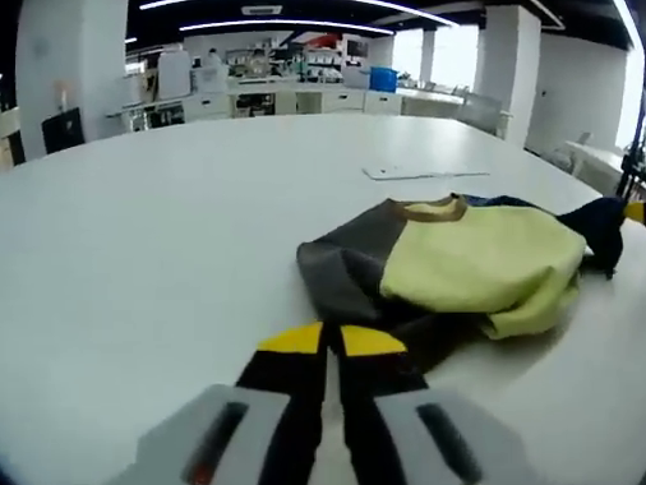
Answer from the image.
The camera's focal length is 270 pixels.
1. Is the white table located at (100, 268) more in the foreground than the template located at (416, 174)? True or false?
True.
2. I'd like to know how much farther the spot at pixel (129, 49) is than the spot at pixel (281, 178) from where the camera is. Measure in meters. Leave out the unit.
3.504
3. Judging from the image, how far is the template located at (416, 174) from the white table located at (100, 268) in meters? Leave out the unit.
0.503
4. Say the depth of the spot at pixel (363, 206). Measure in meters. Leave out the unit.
0.356
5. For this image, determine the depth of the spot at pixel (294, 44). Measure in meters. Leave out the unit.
5.184
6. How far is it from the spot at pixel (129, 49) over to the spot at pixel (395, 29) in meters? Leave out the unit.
7.024
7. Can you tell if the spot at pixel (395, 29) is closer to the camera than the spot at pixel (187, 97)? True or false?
False.
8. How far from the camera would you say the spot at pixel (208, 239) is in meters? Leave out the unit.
0.282
